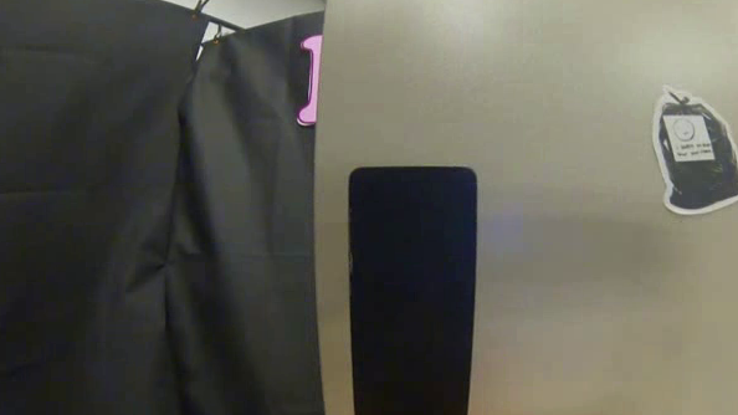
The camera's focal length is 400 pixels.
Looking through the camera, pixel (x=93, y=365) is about 74.2cm away.
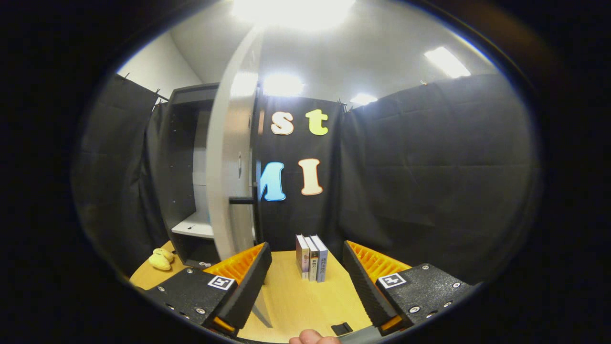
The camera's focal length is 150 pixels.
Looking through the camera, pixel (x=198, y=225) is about 46.5cm away.
